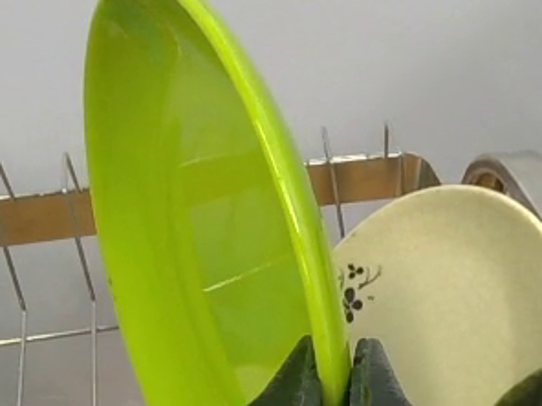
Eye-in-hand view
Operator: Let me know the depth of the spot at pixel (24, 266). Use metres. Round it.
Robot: 0.55 metres
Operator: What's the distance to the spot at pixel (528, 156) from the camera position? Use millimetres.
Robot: 273 millimetres
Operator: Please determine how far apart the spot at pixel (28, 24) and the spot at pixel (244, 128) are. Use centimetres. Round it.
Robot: 30 centimetres
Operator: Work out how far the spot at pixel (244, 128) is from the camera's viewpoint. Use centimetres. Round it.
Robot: 17 centimetres
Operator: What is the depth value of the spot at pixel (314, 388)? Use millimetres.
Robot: 111 millimetres
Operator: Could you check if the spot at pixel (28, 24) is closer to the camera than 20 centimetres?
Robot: no
